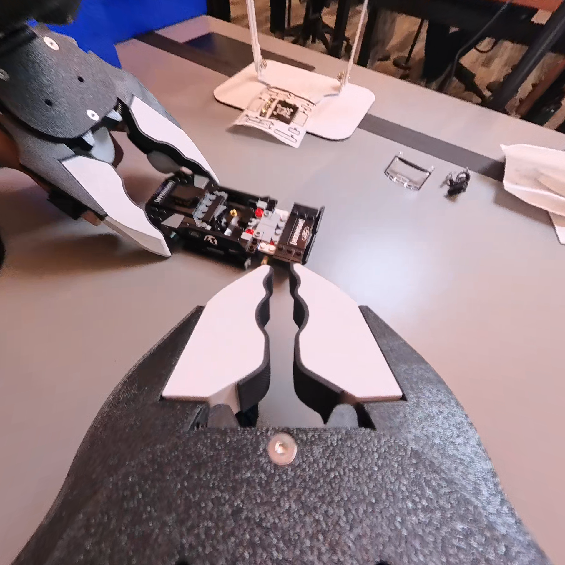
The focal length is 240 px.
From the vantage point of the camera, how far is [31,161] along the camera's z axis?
0.491 ft

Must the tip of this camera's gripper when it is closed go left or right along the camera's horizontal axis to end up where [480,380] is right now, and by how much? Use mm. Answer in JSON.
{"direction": "right", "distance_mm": 154}

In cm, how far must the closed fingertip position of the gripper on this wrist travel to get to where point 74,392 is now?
16.9

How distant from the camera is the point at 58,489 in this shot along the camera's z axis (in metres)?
0.140

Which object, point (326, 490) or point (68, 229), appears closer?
point (326, 490)

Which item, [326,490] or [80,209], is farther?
[80,209]

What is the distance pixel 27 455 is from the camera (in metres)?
0.147

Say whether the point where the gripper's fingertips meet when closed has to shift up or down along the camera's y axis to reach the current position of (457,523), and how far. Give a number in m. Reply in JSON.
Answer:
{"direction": "down", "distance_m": 0.049}

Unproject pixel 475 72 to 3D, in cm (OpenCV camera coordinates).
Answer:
(176.9, -192.5, 217.4)

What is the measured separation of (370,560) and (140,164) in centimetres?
35.8

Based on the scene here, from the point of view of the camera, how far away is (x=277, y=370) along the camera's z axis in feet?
0.589

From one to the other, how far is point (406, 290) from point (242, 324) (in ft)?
0.611

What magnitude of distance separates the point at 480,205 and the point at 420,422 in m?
0.327

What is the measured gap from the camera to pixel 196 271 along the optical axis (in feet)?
0.713

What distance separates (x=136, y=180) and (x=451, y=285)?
35.1 cm

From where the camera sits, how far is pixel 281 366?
18.1 cm

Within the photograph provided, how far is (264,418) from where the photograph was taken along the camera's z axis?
16.4 cm

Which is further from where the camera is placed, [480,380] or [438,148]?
[438,148]

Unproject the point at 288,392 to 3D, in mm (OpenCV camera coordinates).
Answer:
(5, 80, 173)

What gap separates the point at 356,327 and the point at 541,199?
0.333m

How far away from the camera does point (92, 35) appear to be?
0.334 meters

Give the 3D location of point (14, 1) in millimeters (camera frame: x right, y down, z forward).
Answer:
(-113, -119, 100)

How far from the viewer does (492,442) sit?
6.46 inches

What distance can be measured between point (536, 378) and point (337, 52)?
2.137 m

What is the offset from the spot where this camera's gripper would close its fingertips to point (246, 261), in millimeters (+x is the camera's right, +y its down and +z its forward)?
(-33, -11, 70)

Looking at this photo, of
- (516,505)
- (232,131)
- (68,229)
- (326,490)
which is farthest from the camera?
(232,131)

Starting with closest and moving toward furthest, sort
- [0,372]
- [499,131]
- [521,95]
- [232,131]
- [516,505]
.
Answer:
[516,505] < [0,372] < [232,131] < [499,131] < [521,95]
